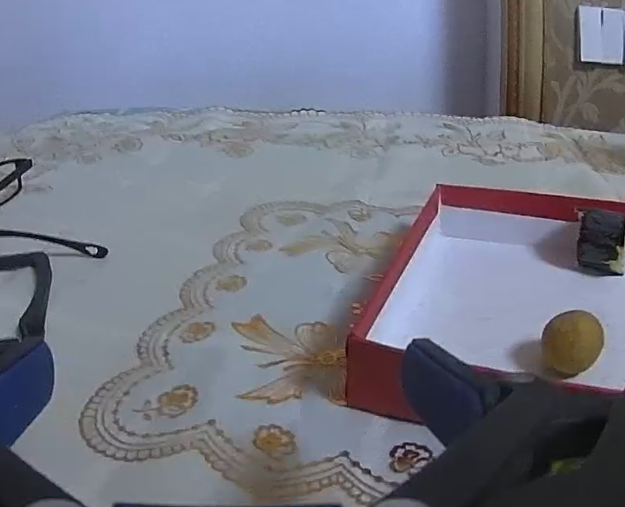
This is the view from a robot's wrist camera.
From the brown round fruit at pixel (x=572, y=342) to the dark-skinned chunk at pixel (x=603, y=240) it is 4 in.
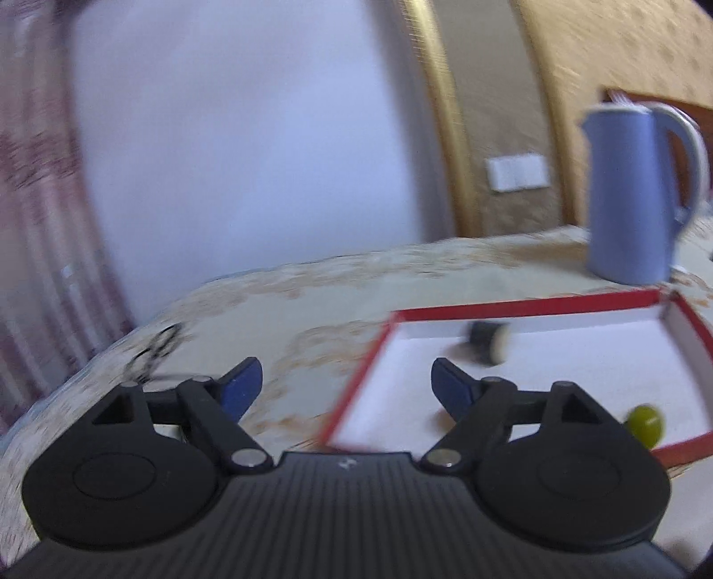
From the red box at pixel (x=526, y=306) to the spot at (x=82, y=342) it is 52 in.
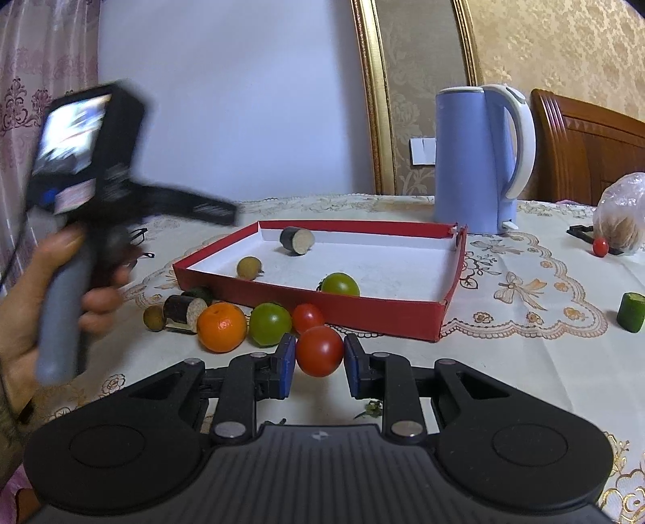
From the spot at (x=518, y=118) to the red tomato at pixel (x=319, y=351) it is 16 in.
